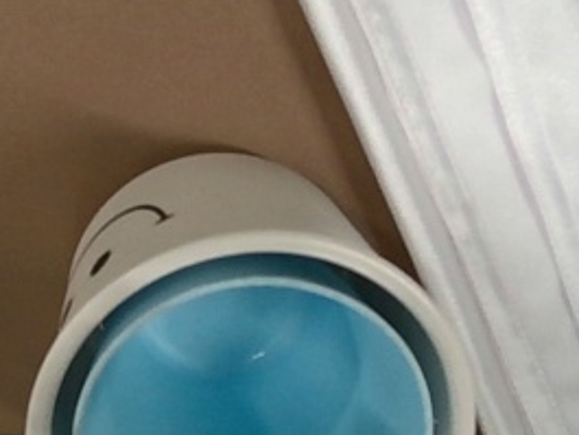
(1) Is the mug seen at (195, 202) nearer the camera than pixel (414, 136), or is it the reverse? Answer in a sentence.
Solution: From the camera's viewpoint, the closer of the mug seen at (195, 202) and pixel (414, 136) is the mug seen at (195, 202).
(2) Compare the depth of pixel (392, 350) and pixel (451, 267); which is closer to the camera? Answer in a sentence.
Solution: Pixel (392, 350) and pixel (451, 267) differ in depth, and the closer of them is pixel (392, 350).
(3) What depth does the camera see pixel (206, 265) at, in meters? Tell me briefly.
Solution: Pixel (206, 265) is at a depth of 0.18 m.
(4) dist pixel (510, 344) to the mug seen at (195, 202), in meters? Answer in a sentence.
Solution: Measured in 3D, the distance from pixel (510, 344) to the mug seen at (195, 202) is 0.16 m.
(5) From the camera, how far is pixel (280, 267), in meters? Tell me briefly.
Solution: From the lens, pixel (280, 267) is about 0.17 m away.
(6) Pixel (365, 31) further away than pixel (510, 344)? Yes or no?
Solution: No.
